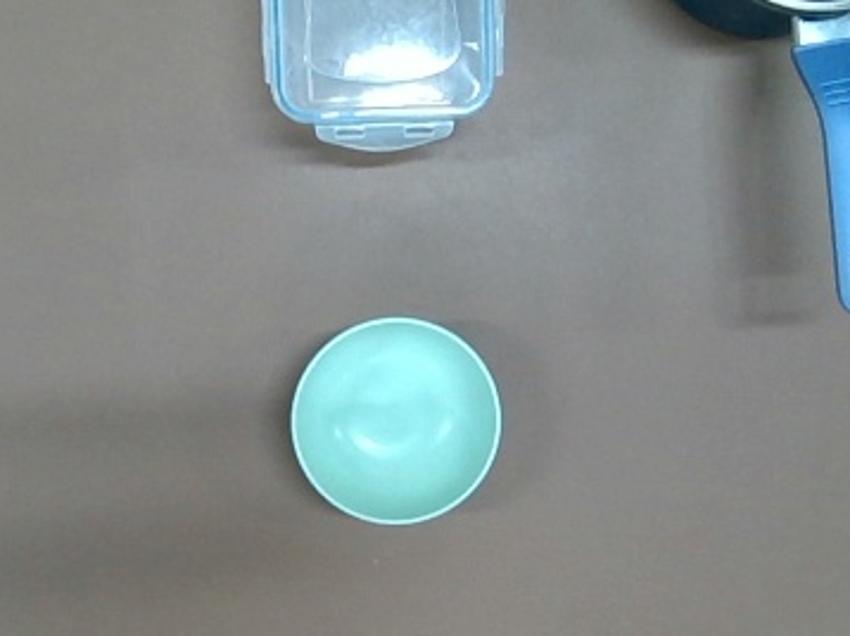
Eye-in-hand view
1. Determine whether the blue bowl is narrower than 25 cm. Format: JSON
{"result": true}
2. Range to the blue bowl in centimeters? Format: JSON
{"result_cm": 64.4}
